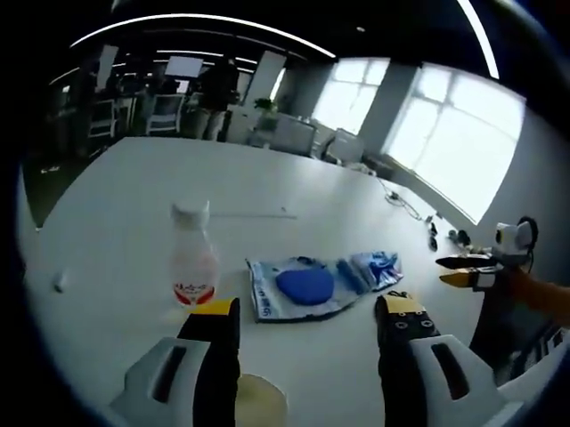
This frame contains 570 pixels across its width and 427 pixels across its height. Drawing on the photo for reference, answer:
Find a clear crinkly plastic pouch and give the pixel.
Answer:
(304, 286)

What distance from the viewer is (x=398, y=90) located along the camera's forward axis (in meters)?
2.10

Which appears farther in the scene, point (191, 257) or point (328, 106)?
point (328, 106)

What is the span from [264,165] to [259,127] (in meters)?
1.61

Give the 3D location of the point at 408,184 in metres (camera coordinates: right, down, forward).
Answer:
(1.362, -0.454, 2.164)

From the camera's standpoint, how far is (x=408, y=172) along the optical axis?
215.9cm

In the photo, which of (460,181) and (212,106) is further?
(212,106)

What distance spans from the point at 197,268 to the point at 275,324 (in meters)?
0.16

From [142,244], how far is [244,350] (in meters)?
0.25

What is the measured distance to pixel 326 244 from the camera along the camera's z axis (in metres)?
0.45

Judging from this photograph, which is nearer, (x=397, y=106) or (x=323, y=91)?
(x=397, y=106)

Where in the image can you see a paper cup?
(252,399)

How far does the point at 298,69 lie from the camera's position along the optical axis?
4550 millimetres

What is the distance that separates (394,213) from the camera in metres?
0.86

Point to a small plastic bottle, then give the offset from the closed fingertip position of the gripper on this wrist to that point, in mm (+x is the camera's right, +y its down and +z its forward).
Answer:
(193,258), offset (-90, -18, 14)

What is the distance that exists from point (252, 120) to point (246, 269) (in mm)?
2739

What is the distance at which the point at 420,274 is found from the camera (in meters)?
0.49

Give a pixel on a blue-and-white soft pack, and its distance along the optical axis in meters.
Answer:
(378, 268), 0.397 meters

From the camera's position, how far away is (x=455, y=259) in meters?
0.26

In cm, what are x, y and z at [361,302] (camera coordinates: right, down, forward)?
(11.3, 16.1, 33.3)

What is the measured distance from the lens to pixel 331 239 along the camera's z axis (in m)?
0.47
